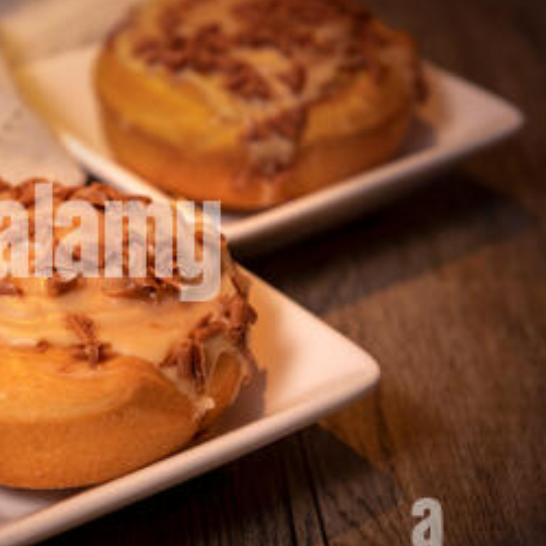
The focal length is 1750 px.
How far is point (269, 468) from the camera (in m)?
0.433
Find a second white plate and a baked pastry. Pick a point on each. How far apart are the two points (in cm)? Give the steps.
Second white plate: pixel (420, 158), depth ≈ 51.5 cm
Baked pastry: pixel (36, 350), depth ≈ 39.3 cm
Offset in the image plane ≈ 12.0 cm
Depth offset = 51.5 − 39.3 = 12.2 cm
Total distance = √(offset in the image plane² + depth offset²) = √(12.0² + 12.2²) = 17.1 cm
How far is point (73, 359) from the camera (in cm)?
39.3
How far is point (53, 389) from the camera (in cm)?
39.0
